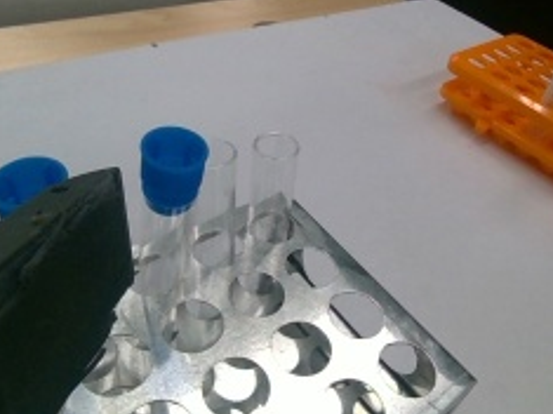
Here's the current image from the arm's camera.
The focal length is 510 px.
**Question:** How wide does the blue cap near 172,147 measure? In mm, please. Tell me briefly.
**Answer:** To grasp the blue cap near 172,147, the gripper must open about 14 mm.

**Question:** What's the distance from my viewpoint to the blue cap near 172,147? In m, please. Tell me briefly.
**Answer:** In this image, the depth of the blue cap near 172,147 is roughly 0.128 m.

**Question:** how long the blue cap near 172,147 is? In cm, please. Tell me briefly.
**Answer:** The span of the blue cap near 172,147 along its longest direction is 2.1 cm.

